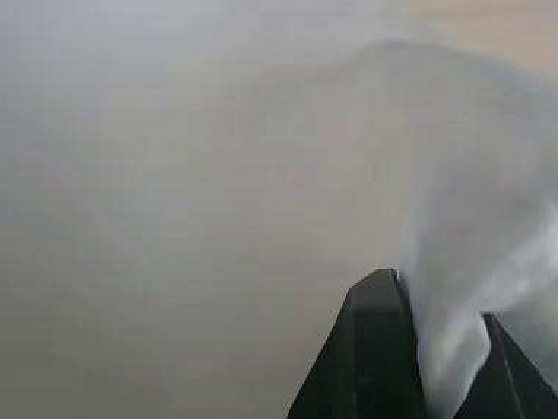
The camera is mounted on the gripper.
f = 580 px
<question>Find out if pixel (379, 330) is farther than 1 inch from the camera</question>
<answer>yep</answer>
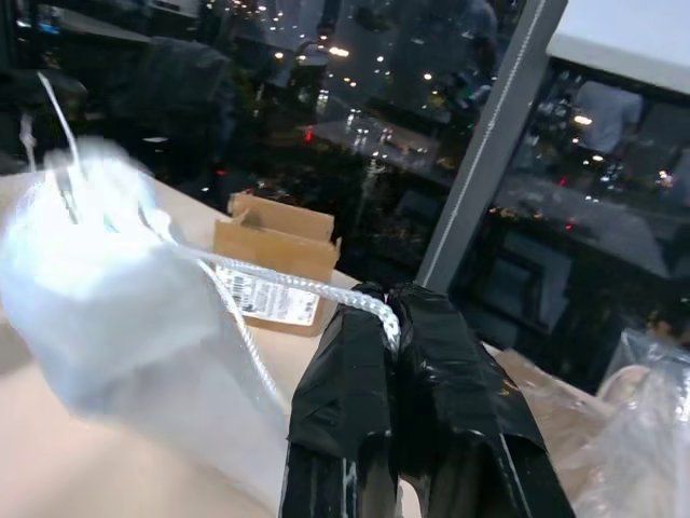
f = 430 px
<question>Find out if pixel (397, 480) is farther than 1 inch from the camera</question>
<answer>yep</answer>
